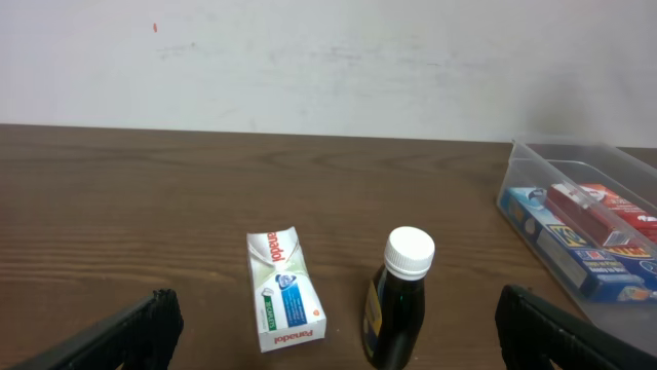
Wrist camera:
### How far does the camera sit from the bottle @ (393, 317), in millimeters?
220 mm.

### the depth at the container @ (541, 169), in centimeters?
I'd estimate 36.1 cm.

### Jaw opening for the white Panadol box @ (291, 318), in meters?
Probably around 0.047 m.

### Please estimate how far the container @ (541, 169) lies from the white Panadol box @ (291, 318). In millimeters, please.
I get 306 mm.

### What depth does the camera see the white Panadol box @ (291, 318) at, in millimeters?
Roughly 248 mm from the viewpoint.

